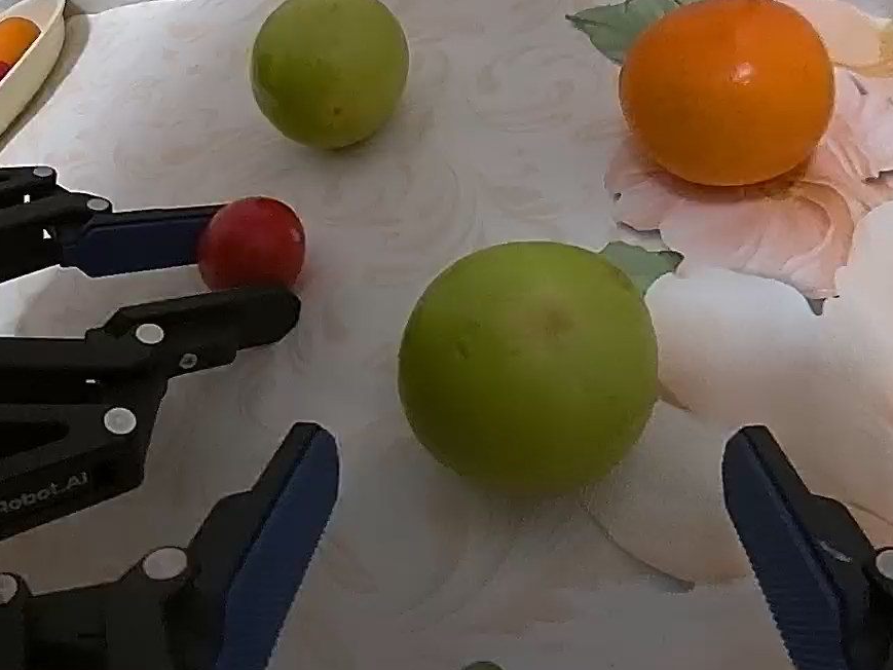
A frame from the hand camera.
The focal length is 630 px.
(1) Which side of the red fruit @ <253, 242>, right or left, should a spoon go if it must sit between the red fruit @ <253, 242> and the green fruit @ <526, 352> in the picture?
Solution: Right.
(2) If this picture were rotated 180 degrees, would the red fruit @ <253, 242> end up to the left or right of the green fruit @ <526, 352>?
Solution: Right.
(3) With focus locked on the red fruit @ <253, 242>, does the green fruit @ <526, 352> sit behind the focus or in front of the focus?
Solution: In front of the focus.
